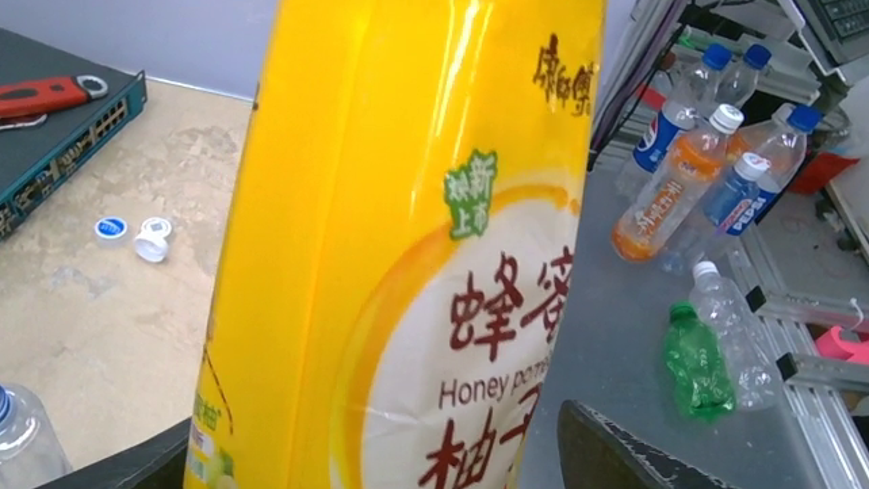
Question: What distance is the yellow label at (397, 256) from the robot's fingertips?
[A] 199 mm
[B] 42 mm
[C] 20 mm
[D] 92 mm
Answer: [D] 92 mm

